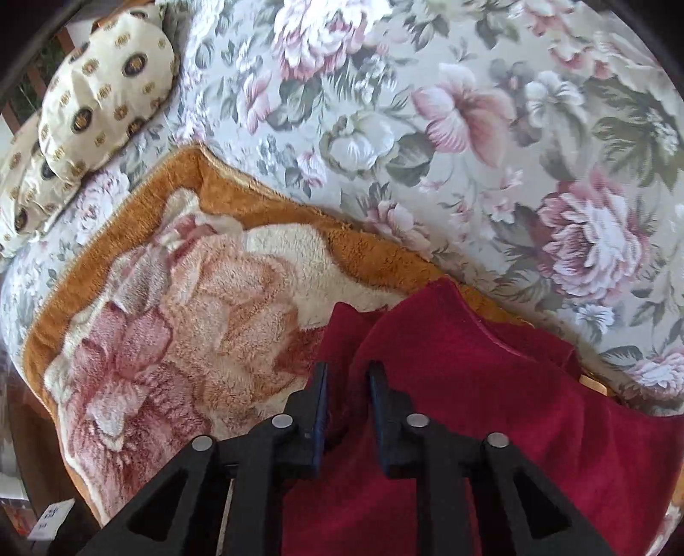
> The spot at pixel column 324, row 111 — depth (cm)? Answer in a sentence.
The camera sees the spot at pixel column 324, row 111 at a depth of 17.3 cm.
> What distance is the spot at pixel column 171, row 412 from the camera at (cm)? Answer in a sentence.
The spot at pixel column 171, row 412 lies at roughly 14.1 cm from the camera.
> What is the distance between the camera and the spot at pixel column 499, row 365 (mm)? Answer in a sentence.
The spot at pixel column 499, row 365 appears at a camera distance of 130 mm.
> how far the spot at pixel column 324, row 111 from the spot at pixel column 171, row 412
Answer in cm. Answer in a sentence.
The 3D distance between the spot at pixel column 324, row 111 and the spot at pixel column 171, row 412 comes to 25.4 cm.
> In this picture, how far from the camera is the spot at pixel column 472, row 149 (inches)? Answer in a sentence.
The depth of the spot at pixel column 472, row 149 is 5.1 in.
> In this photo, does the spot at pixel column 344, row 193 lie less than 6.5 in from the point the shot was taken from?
no
